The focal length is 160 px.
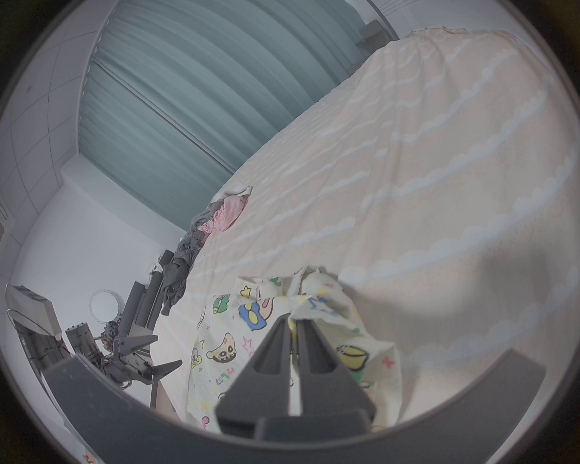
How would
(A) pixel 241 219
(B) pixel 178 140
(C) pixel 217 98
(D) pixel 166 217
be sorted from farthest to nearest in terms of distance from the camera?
(D) pixel 166 217 → (B) pixel 178 140 → (C) pixel 217 98 → (A) pixel 241 219

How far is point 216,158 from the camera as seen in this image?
1.412 meters

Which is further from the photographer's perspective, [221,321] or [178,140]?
[178,140]

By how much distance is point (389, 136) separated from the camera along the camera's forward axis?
0.607 feet

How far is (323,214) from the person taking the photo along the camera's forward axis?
0.221 m

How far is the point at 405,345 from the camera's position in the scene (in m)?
0.083

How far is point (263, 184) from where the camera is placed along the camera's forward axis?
0.514 meters

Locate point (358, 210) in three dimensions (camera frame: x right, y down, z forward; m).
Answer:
(0.083, -0.026, 0.178)

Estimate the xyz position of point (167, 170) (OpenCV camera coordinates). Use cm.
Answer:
(-145.7, -73.7, 150.7)

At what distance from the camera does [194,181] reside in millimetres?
1640

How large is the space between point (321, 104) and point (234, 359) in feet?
3.216

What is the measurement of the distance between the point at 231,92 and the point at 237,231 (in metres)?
1.262

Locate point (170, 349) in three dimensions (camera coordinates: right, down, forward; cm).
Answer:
(-41.1, 40.5, 37.9)

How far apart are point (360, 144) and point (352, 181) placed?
0.094m

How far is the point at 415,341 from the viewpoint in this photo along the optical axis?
7.9 cm

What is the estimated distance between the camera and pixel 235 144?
4.292ft

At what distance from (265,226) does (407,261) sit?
0.879 feet

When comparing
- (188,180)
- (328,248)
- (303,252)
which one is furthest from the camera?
(188,180)

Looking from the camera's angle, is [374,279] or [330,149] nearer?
[374,279]

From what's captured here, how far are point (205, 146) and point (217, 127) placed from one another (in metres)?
0.243

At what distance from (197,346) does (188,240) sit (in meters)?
0.641

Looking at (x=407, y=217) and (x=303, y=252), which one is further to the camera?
(x=303, y=252)

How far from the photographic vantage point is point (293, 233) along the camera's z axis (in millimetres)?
249
